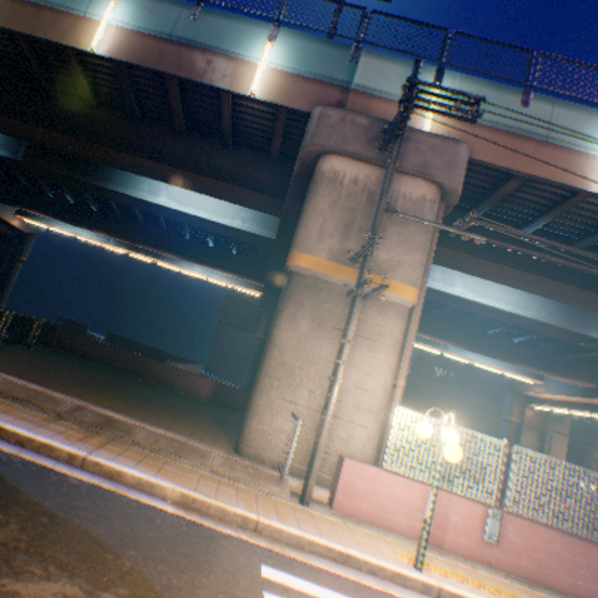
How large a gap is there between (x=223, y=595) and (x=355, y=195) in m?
9.30

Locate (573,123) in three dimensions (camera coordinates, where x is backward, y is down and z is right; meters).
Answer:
(-14.04, -5.05, 7.65)

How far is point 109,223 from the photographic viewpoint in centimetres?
3195

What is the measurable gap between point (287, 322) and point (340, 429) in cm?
267

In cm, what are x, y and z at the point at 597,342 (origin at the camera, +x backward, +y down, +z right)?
(-2341, 165, 1294)

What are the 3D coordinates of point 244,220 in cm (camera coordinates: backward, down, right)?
(-2168, -374, -263)

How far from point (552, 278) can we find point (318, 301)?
31.2 ft

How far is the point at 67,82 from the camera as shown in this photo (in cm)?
1526

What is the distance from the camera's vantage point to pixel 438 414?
54.7 m

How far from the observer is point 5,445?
707 centimetres

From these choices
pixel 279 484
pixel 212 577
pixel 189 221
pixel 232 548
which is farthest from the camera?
pixel 189 221

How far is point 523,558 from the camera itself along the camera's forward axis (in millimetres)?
10143

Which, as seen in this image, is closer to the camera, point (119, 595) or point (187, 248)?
point (119, 595)

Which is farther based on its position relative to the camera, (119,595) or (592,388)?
(592,388)

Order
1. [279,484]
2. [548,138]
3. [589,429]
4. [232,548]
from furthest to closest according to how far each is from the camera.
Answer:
[589,429] → [548,138] → [279,484] → [232,548]

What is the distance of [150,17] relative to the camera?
13.1m

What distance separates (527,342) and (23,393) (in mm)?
32204

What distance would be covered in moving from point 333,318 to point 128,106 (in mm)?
10296

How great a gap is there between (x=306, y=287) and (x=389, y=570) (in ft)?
19.7

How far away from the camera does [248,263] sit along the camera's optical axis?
32.8 meters

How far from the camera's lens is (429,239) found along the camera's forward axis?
12.6 m

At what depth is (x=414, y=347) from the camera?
182 ft

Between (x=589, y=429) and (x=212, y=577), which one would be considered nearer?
(x=212, y=577)
